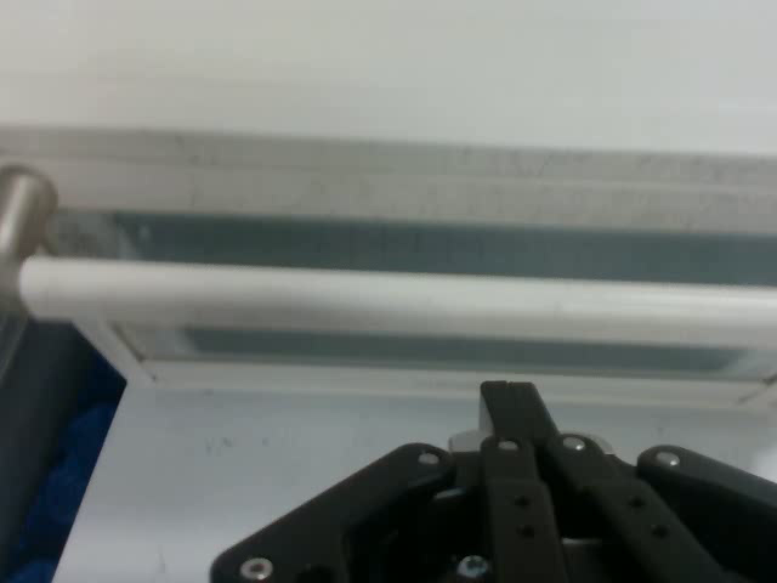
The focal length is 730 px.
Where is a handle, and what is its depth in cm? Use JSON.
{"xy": [401, 301], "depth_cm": 24.5}
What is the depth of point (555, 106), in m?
0.262
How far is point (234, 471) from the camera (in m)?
0.508
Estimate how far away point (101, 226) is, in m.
0.305
